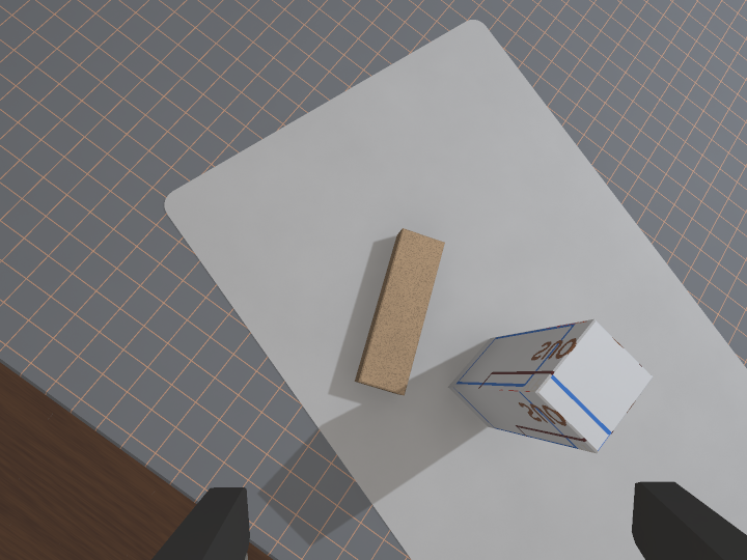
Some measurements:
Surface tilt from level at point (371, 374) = 0°
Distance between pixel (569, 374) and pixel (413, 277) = 12.0 cm
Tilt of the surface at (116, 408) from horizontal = 0°
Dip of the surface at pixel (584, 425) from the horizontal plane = 0°
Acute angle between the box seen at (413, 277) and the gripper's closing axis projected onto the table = 73°
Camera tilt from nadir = 15°
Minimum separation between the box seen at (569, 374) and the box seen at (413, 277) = 2.9 cm
